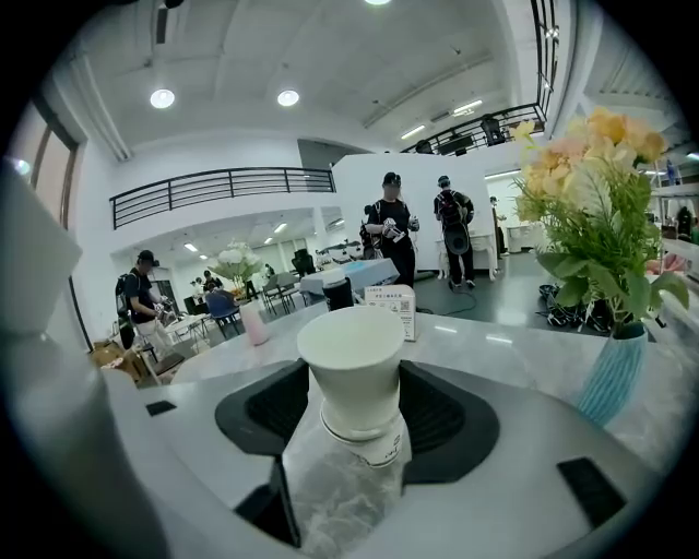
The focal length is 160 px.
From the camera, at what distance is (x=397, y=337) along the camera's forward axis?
0.274 ft

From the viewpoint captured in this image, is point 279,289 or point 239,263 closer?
point 239,263

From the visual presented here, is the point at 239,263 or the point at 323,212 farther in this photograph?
the point at 323,212

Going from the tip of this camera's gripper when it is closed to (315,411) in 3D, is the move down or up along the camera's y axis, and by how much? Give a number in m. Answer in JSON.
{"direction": "down", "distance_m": 0.138}

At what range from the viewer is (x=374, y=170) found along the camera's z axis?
3526mm

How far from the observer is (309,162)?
4.30 meters

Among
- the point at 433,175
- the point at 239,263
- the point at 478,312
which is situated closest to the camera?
the point at 239,263

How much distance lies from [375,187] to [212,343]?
15.238 ft

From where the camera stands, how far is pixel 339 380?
0.246 feet

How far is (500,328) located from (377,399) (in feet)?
1.14

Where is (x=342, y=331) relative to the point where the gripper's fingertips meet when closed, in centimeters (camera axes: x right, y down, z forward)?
(0.1, -2.4, -1.2)

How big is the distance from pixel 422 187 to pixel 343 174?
2.37 m

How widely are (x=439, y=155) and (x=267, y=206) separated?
4054mm

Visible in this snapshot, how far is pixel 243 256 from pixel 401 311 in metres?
0.46

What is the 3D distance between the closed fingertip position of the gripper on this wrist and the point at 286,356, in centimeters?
32.6

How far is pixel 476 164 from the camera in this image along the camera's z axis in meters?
2.24

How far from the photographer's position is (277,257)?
518.2 cm

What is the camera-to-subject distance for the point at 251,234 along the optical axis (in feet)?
14.02

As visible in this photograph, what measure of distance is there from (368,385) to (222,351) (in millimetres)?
592

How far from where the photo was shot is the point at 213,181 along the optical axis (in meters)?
2.83

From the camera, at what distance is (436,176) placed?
2717 millimetres

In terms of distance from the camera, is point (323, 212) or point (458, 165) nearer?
point (458, 165)

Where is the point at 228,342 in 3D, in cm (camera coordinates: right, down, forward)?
(-45.1, 21.7, 49.7)

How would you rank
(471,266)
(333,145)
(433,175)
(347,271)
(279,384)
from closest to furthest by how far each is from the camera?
(279,384), (347,271), (471,266), (433,175), (333,145)

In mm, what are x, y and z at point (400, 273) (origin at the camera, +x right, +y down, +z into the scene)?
(501, -95, 1718)

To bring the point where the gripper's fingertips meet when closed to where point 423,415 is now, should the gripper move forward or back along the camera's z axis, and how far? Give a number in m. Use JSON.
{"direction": "back", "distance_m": 0.043}

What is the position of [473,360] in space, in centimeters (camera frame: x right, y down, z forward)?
(19.9, 13.0, 22.3)
